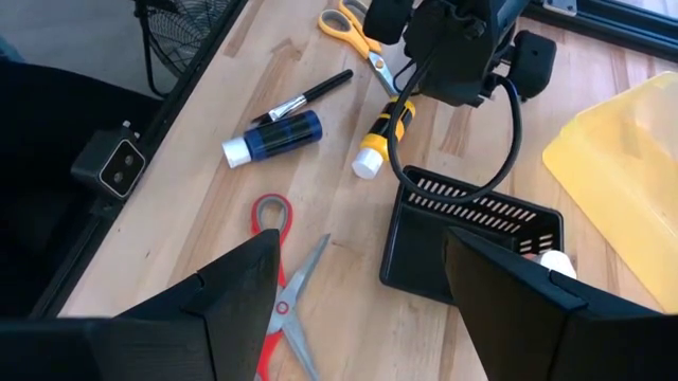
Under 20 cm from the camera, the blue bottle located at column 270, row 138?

No

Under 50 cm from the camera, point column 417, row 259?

Yes

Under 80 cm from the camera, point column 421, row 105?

Yes

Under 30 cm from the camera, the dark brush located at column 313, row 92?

No

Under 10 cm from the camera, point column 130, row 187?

No

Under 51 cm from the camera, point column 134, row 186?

Yes

